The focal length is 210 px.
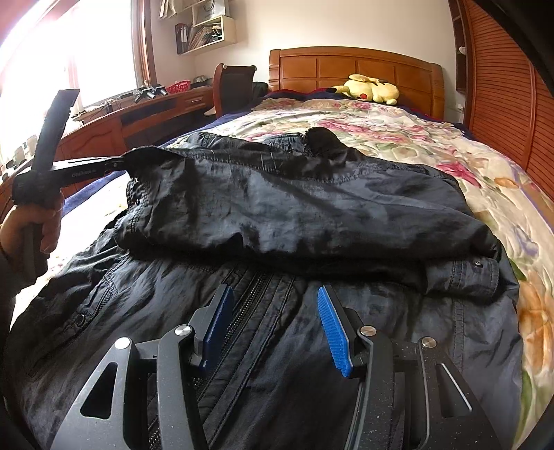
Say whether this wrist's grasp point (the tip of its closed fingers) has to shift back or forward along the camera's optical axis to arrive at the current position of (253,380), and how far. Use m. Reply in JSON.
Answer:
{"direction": "back", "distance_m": 0.025}

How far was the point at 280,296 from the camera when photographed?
0.16 meters

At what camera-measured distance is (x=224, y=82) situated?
97.5 centimetres

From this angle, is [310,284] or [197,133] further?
[197,133]

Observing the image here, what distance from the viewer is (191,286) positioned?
170 mm

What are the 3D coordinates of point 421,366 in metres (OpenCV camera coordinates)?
(0.050, 0.045, 0.051)

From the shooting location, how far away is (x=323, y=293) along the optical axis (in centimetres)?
10.7

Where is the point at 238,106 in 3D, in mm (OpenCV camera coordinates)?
(-243, -832, 1196)

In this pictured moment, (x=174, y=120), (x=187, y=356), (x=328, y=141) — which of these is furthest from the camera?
(x=174, y=120)

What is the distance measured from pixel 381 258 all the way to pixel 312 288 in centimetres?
6.0

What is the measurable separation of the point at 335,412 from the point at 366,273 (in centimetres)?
10.7

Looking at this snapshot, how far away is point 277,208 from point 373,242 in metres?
0.09

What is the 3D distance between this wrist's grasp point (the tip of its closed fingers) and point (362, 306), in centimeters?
6.5

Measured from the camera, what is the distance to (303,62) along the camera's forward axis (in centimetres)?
128.6

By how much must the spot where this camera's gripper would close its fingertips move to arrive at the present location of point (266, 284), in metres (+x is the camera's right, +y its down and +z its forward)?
(-0.009, 0.003, 0.044)

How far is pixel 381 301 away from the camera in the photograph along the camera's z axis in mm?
141

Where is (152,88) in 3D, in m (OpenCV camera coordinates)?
(-0.917, -1.089, 1.108)

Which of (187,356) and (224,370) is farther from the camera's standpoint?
(224,370)

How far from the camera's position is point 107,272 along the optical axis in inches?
7.30

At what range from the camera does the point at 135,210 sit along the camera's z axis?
0.20 metres

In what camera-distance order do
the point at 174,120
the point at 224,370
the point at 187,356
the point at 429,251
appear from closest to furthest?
the point at 187,356 < the point at 224,370 < the point at 429,251 < the point at 174,120

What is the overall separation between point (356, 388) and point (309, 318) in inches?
2.43

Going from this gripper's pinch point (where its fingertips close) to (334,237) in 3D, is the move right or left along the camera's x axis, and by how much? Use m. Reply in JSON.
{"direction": "right", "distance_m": 0.043}

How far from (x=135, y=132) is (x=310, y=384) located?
55.66 inches

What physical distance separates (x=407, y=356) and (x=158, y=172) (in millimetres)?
272

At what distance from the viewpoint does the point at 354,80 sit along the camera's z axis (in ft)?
3.67

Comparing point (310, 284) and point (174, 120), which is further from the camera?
point (174, 120)
